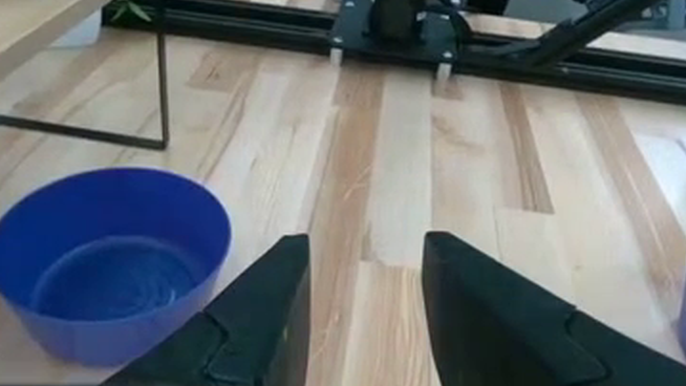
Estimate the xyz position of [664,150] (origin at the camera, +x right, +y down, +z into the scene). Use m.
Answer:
(0.281, -0.038, 0.552)

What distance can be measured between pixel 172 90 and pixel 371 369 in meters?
0.332

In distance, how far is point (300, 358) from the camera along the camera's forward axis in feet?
0.292

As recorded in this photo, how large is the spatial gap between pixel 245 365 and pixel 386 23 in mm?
589

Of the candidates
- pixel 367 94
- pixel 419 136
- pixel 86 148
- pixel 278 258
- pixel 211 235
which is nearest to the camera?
pixel 278 258

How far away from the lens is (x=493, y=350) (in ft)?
0.255

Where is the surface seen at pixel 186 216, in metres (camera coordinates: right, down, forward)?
(-0.092, 0.014, 0.360)

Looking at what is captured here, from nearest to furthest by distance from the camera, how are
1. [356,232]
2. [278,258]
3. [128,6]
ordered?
[278,258] → [356,232] → [128,6]

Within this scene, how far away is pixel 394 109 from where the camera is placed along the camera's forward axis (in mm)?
560

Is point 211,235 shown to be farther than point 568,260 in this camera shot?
No

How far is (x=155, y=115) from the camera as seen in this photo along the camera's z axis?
0.507m

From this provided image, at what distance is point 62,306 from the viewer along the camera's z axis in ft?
1.087

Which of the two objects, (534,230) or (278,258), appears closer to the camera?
(278,258)

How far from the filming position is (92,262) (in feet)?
1.175

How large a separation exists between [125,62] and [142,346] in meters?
0.367

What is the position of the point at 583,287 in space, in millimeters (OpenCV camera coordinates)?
(149, 58, 396)

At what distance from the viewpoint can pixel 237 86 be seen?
56.5cm

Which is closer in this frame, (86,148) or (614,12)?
(86,148)

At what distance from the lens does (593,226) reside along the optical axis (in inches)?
17.62

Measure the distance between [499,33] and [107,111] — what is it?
0.452m

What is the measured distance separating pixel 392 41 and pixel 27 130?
350mm

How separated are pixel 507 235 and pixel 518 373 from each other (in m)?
0.369

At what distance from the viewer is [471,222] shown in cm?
43.6
